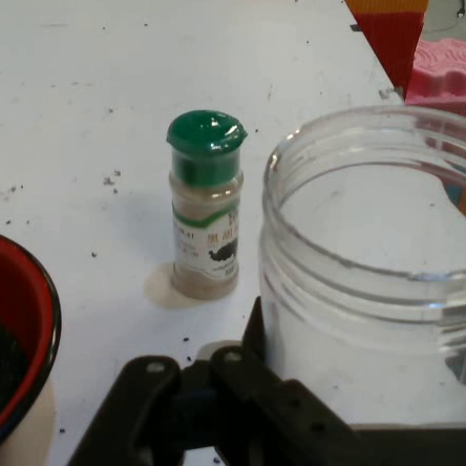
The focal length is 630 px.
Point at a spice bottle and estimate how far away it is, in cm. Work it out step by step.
Pixel: (206, 140)
Opposite edges: (172, 202), (237, 206)
Size in the image = √((237 − 172)² + (206 − 202)²) = 65 px
Actual size ≈ 3.3 cm
Distance from the camera = focal length × actual size ÷ size in the image = 630 × 3.3 ÷ 65 = 32.0 cm
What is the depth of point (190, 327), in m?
0.341
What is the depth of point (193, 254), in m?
0.333
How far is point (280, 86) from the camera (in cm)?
53.7
